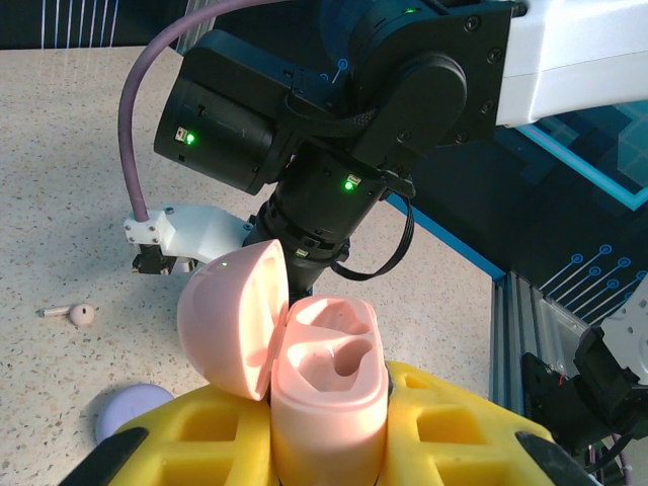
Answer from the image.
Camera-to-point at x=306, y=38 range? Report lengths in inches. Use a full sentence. The scene depth at the point at x=306, y=38 is 26.7 in.
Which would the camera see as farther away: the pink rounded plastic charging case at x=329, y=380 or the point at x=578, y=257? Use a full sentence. Measured from the camera, the farther of the pink rounded plastic charging case at x=329, y=380 and the point at x=578, y=257 is the point at x=578, y=257.
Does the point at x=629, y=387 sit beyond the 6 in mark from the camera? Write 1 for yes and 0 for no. 1
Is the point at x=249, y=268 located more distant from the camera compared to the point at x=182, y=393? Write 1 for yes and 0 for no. 0
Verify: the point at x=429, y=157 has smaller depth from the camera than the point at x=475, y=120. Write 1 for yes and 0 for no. 0
